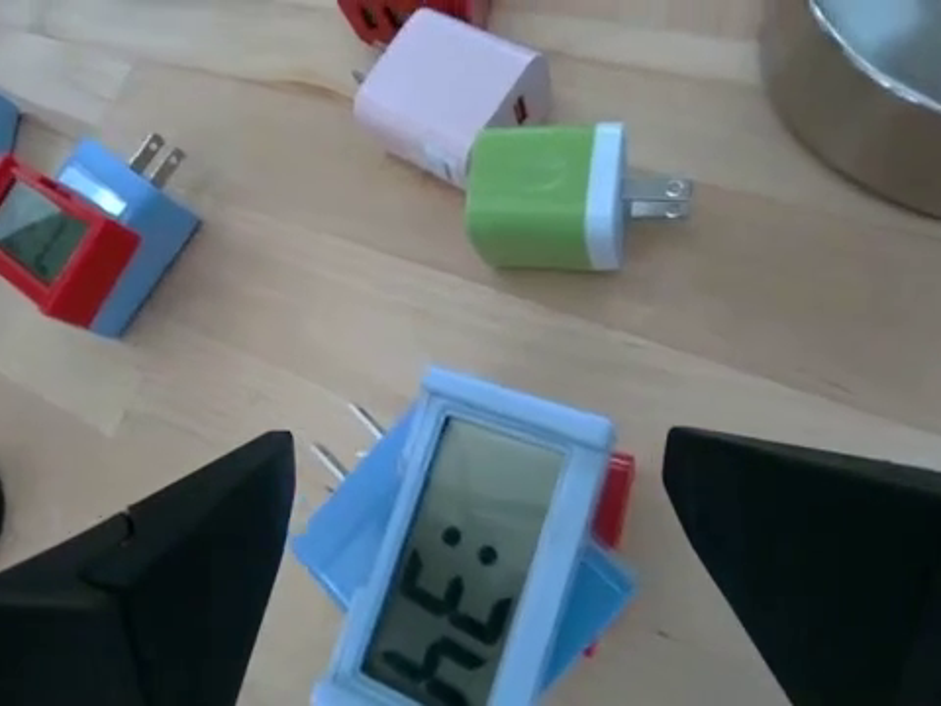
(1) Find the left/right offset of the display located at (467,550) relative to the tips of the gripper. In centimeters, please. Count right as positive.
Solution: -0.4
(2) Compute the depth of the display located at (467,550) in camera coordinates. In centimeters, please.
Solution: 10.8
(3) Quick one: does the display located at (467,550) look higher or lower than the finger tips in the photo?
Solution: lower
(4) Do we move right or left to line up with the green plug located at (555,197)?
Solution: right
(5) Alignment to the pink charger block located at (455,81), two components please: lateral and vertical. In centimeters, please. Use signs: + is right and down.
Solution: [-0.3, -6.5]
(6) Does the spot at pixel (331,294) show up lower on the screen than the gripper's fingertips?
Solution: no
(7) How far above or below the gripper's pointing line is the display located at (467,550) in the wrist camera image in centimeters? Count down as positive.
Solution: 1.4
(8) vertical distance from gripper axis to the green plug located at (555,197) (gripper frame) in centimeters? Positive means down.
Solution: -3.6
